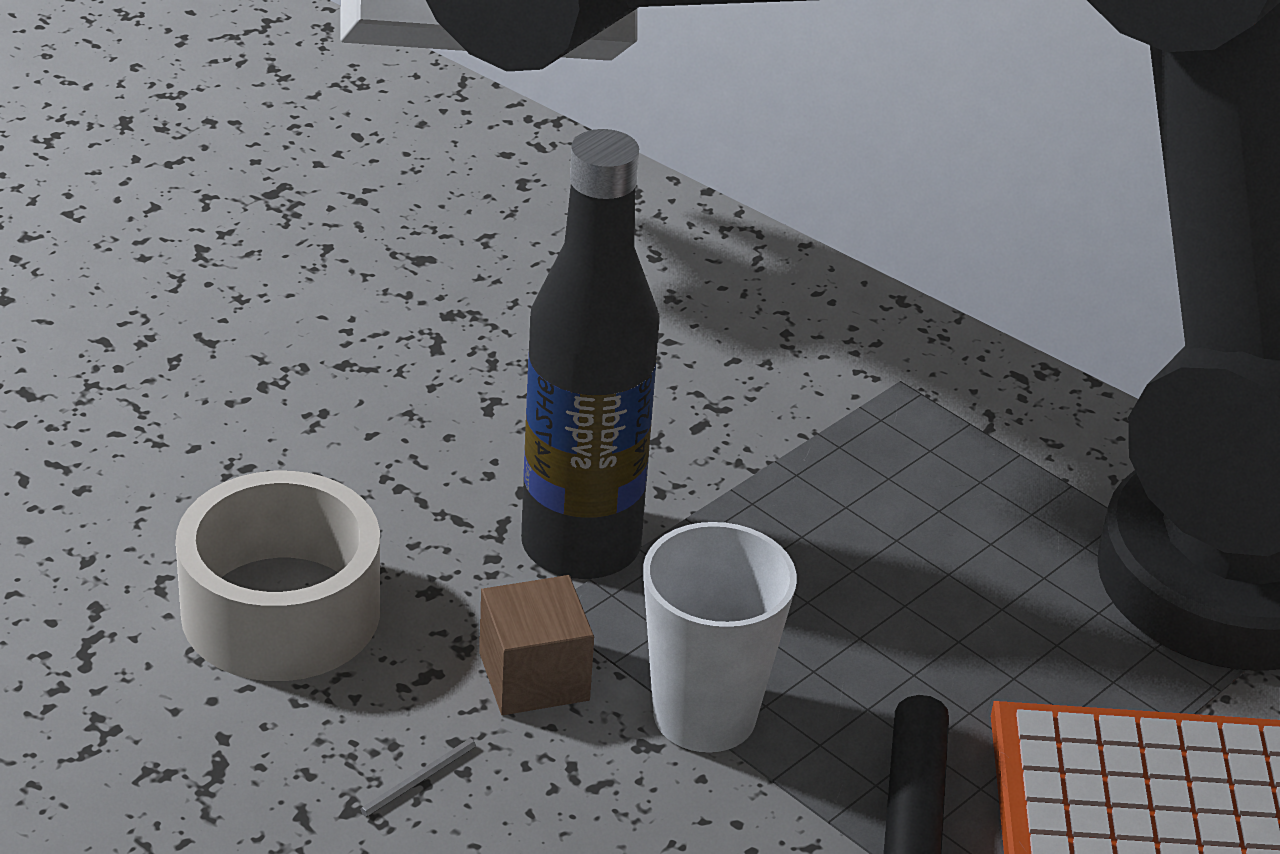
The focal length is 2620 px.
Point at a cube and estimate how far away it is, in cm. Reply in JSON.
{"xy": [536, 644], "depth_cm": 118.1}
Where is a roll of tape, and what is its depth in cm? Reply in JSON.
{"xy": [286, 619], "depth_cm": 118.8}
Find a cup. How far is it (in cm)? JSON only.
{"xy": [708, 656], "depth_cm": 114.3}
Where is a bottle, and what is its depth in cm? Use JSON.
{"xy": [591, 376], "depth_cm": 119.7}
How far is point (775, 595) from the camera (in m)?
1.175
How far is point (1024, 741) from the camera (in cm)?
118.5
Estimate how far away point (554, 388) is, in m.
1.208
